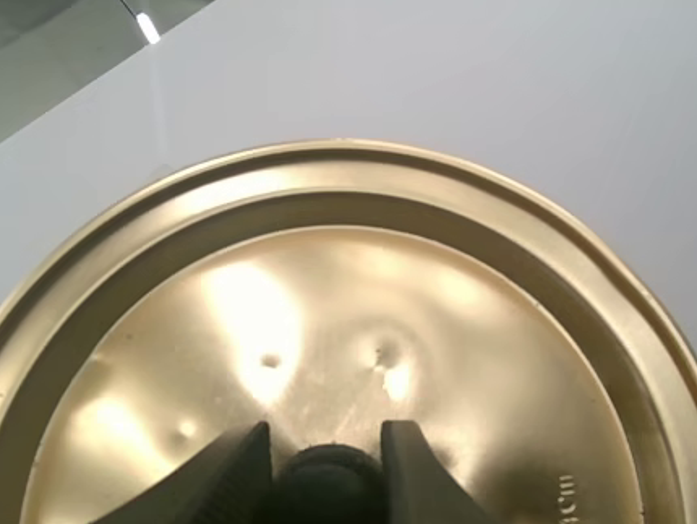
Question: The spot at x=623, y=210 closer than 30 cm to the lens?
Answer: No

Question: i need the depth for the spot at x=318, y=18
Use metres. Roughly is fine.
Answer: 0.42

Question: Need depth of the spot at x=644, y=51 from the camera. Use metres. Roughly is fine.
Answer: 0.42

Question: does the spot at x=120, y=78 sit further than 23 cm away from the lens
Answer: Yes

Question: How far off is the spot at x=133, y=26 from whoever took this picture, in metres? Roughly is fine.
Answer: 1.54

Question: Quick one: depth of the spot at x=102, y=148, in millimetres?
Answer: 391

